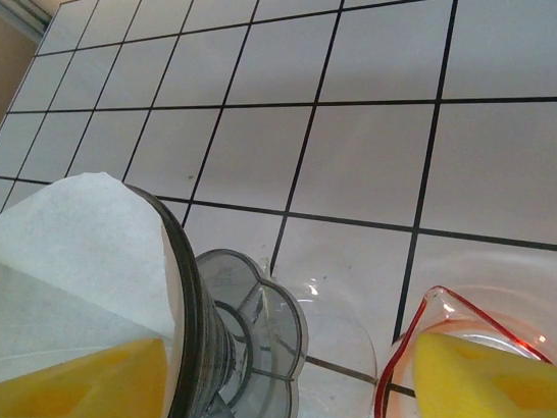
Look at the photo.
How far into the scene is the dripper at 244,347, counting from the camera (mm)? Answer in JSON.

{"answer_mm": 169}

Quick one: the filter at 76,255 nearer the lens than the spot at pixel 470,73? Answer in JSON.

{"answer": true}

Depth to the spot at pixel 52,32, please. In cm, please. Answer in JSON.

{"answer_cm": 61.8}

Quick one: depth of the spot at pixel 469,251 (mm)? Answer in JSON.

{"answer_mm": 251}

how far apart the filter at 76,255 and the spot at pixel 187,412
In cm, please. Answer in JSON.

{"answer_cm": 6.3}

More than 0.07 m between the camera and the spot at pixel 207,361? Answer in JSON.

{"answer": true}

